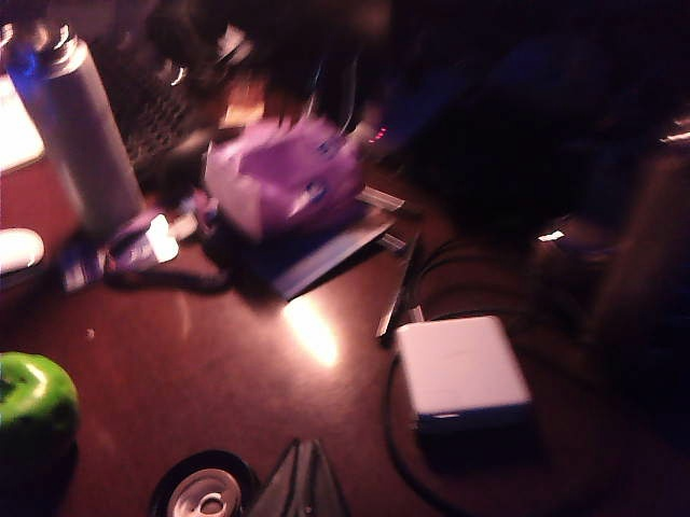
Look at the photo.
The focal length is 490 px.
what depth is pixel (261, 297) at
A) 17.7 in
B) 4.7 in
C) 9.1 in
A
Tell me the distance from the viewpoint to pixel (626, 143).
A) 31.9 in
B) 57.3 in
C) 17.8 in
C
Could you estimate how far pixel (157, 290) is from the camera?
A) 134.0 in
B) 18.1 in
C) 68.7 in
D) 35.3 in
B
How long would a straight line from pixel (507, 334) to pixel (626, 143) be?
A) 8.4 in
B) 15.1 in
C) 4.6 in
A
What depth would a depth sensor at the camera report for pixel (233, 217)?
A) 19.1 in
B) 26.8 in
A
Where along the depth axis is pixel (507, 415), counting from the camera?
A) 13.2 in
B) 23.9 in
A
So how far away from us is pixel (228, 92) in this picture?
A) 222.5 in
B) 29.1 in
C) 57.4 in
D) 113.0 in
B
